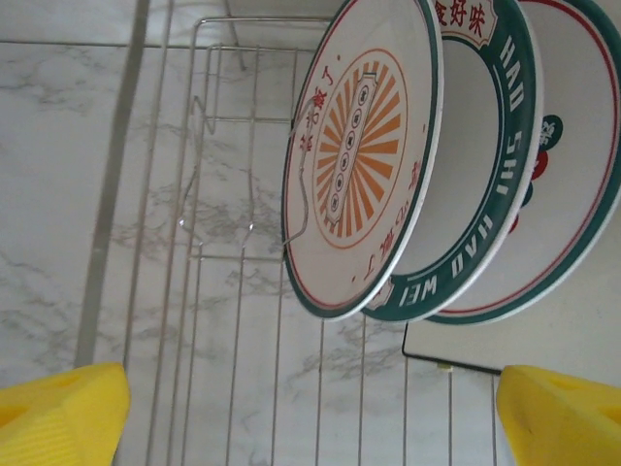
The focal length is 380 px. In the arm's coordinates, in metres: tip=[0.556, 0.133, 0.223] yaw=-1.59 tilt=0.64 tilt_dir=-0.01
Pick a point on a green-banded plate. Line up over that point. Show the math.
Green-banded plate: at (480, 194)
Going straight down, the gripper lands at: (316, 339)
Error right in the picture ≈ 0.072 m
Error up in the picture ≈ 0.068 m
Picture right, in the arm's axes = (cos(yaw), sin(yaw)) = (cos(-1.59), sin(-1.59)) = (-0.019, -1.000)
Picture up, in the arm's axes = (-sin(yaw), cos(yaw)) = (1.000, -0.019)
Move = error right · picture right + error up · picture up = 0.072 · (-0.019, -1.000) + 0.068 · (1.000, -0.019) = (0.067, -0.073) m
Target = tip + move = (0.556, 0.133) + (0.067, -0.073) = (0.623, 0.060) m
Length of the move = √(0.067² + (-0.073)²) = 0.099 m
Lined up before moving (within 0.02 m)? 0.099 ≥ 0.02, so no
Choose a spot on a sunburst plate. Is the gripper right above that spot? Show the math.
Sunburst plate: at (361, 165)
Going straight down, the gripper lands at: (316, 339)
Error right in the picture ≈ 0.024 m
Error up in the picture ≈ 0.094 m
Picture right, in the arm's axes = (cos(yaw), sin(yaw)) = (cos(-1.59), sin(-1.59)) = (-0.019, -1.000)
Picture up, in the arm's axes = (-sin(yaw), cos(yaw)) = (1.000, -0.019)
Move = error right · picture right + error up · picture up = 0.024 · (-0.019, -1.000) + 0.094 · (1.000, -0.019) = (0.094, -0.026) m
Target = tip + move = (0.556, 0.133) + (0.094, -0.026) = (0.650, 0.107) m
Length of the move = √(0.094² + (-0.026)²) = 0.098 m
Lined up (within 0.02 m)? 0.098 ≥ 0.02, so no
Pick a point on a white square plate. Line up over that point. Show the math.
White square plate: at (515, 340)
Going straight down, the gripper lands at: (316, 339)
Error right in the picture ≈ 0.101 m
Error up in the picture ≈ 0.005 m
Picture right, in the arm's axes = (cos(yaw), sin(yaw)) = (cos(-1.59), sin(-1.59)) = (-0.019, -1.000)
Picture up, in the arm's axes = (-sin(yaw), cos(yaw)) = (1.000, -0.019)
Move = error right · picture right + error up · picture up = 0.101 · (-0.019, -1.000) + 0.005 · (1.000, -0.019) = (0.003, -0.101) m
Target = tip + move = (0.556, 0.133) + (0.003, -0.101) = (0.559, 0.032) m
Length of the move = √(0.003² + (-0.101)²) = 0.101 m
Lined up before moving (within 0.02 m)? 0.101 ≥ 0.02, so no
